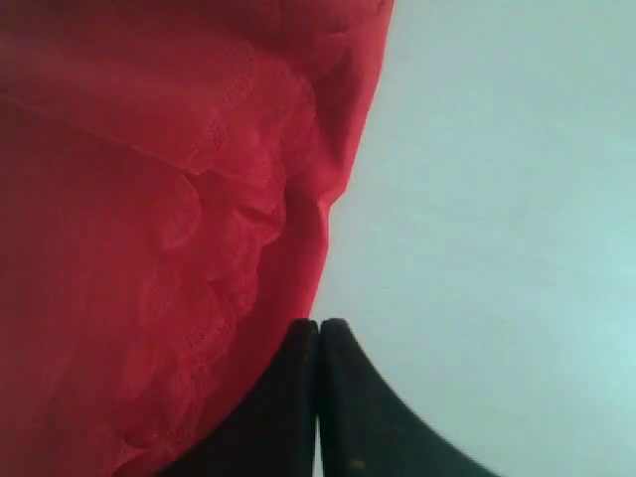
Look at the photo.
### Depth of pixel [397, 219] from the viewer, in mm? Return JSON.
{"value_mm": 244}

### Distance from pixel [575, 353] to pixel [313, 388], in mm? Return JSON.
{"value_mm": 216}

### Give me the range from the camera to pixel [402, 35]. Give it in mm. Return JSON.
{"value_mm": 245}

### Estimate, in the real 3D scene, the distance from pixel [397, 219] to pixel [369, 340]. Give it in mm. Return JSON.
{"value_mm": 61}

### From pixel [394, 420], how far is pixel [401, 49], in mm? Return JSON.
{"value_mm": 208}

### Pixel [394, 420]: less than 30 mm from camera? Return JSON.
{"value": false}

